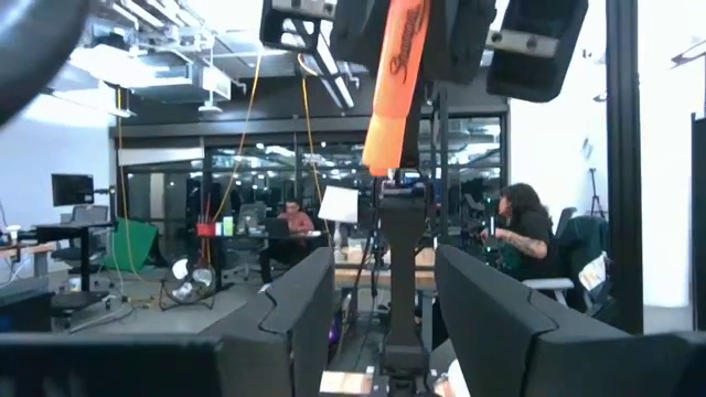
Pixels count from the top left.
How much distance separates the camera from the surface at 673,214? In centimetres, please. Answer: Roughly 295.8 cm from the viewpoint.
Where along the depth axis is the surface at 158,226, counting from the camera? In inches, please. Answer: Roughly 199.5 in from the viewpoint.
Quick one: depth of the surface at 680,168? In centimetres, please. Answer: Approximately 290.0 cm.
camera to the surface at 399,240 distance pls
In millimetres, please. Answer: Depth: 563 mm.
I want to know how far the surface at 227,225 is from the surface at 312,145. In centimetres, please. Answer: They're about 152.8 cm apart.
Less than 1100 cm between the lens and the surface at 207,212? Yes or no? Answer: Yes.
